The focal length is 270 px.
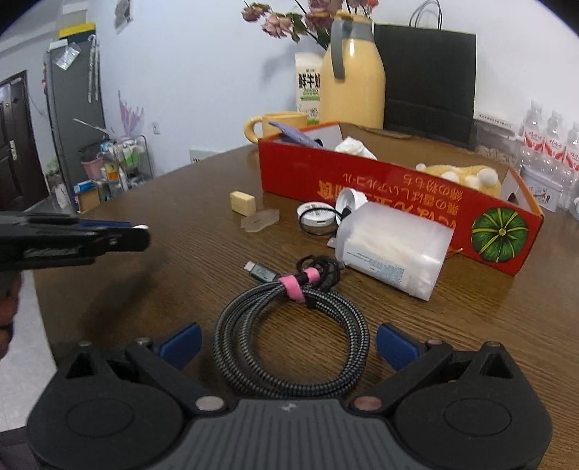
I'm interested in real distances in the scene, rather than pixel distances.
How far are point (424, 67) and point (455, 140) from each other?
179 millimetres

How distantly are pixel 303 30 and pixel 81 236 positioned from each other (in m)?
0.69

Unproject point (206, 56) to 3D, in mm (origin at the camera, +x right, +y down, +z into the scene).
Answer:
(-362, -890, 875)

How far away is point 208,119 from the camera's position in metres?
1.07

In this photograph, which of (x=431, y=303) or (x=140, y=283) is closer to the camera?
(x=431, y=303)

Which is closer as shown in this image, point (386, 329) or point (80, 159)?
point (386, 329)

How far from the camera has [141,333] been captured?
16.8 centimetres

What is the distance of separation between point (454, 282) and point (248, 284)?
0.575 feet

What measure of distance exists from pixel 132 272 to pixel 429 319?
0.836 feet

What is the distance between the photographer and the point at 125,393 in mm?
52

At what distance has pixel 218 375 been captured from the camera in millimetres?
143

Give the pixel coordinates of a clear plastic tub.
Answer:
(391, 250)

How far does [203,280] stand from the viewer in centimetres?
21.2

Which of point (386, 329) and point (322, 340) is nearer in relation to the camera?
point (386, 329)

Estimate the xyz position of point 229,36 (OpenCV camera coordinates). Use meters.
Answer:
(-0.236, -0.884, 0.761)

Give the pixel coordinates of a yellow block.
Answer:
(242,202)

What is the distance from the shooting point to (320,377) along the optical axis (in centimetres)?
14.4

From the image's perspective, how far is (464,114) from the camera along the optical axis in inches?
16.48

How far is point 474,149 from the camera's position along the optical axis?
44.7 cm

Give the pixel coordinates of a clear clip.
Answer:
[261, 220]

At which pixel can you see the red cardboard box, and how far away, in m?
[380, 192], 0.253 m

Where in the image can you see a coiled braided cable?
[289, 325]
